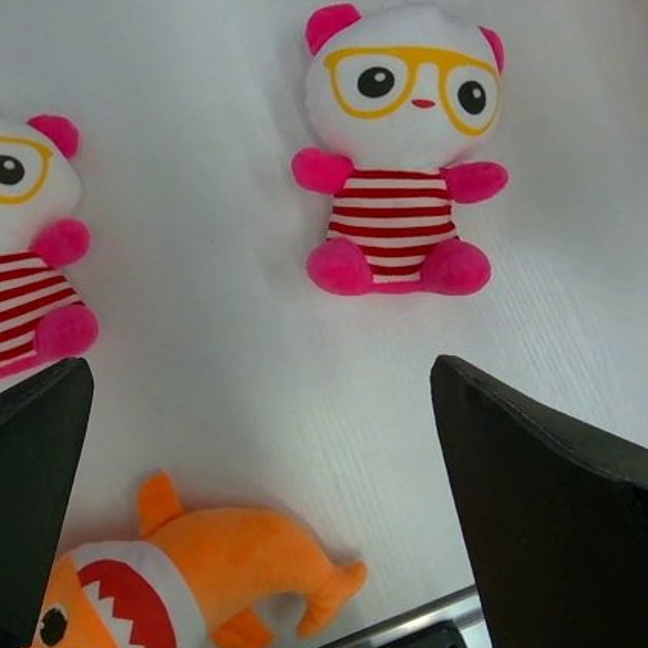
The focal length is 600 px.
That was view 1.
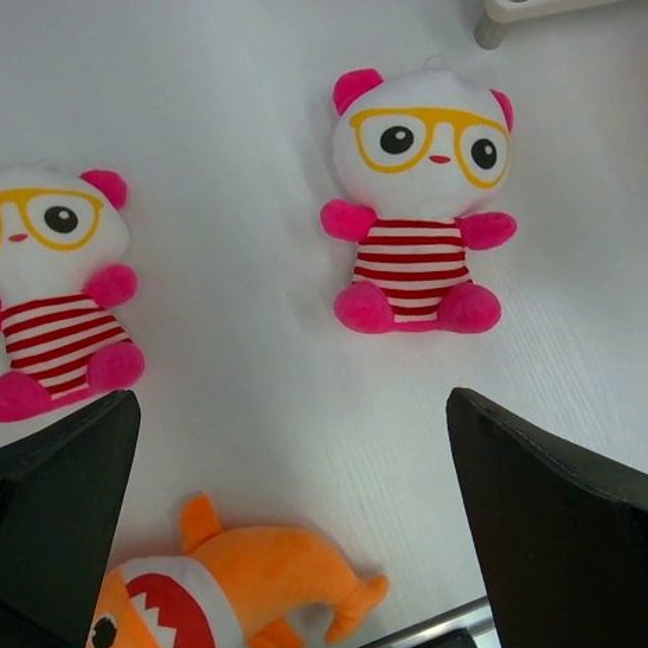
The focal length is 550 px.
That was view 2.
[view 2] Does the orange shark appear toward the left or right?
Left
